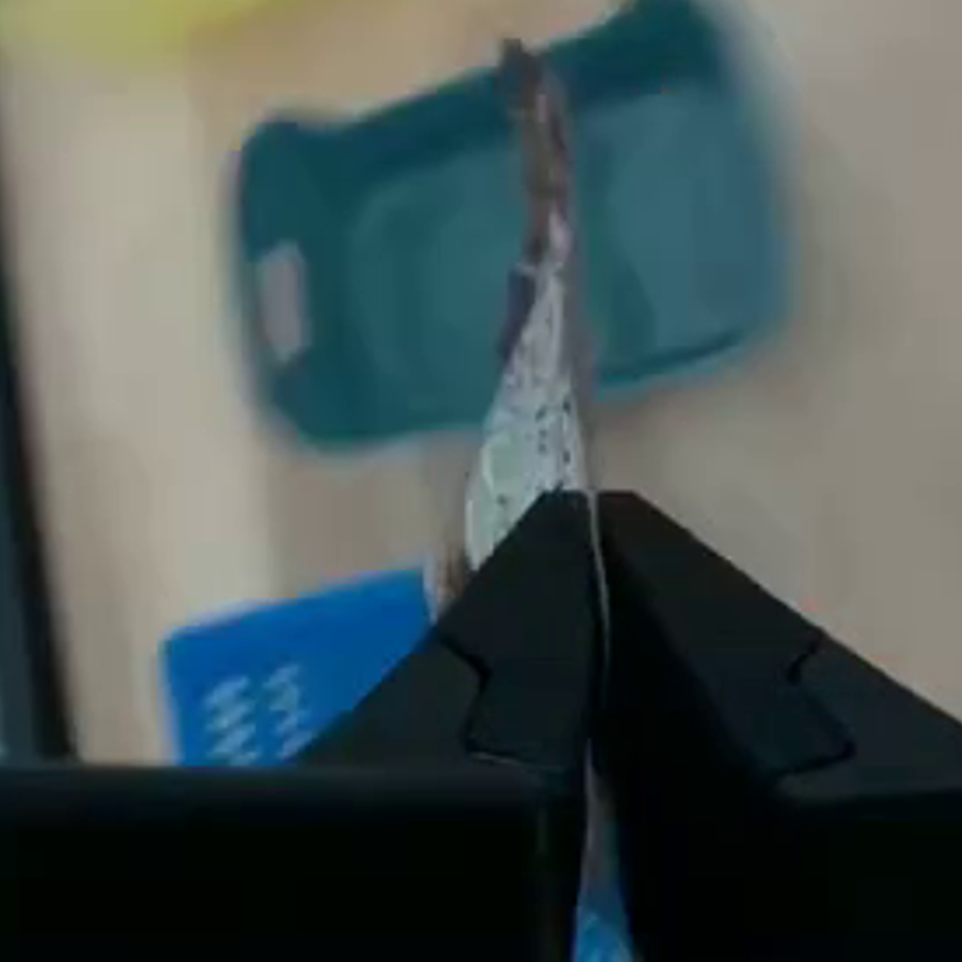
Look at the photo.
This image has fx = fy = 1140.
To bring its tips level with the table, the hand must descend 22.0 centimeters.
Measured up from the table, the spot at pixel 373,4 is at 0.0 centimeters.
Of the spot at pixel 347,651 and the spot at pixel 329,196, the spot at pixel 347,651 is higher.
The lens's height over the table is 32.4 centimeters.
